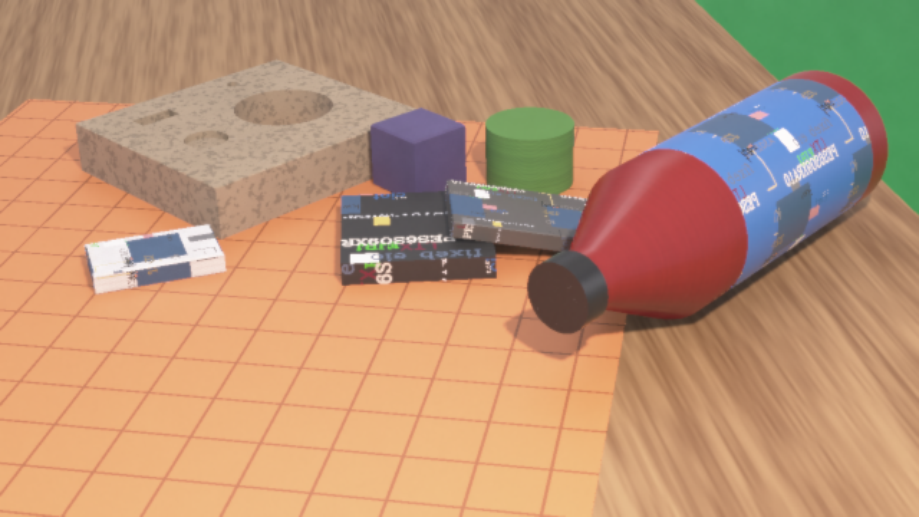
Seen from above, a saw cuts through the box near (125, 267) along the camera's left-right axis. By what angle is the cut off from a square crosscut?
71°

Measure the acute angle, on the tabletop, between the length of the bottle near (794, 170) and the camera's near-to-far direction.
42°

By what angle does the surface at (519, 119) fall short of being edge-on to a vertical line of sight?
90°

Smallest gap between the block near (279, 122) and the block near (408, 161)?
0.6 cm

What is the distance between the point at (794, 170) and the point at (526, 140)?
14.6 cm

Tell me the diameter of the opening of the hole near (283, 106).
5.3 cm

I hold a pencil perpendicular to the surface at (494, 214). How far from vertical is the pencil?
11°

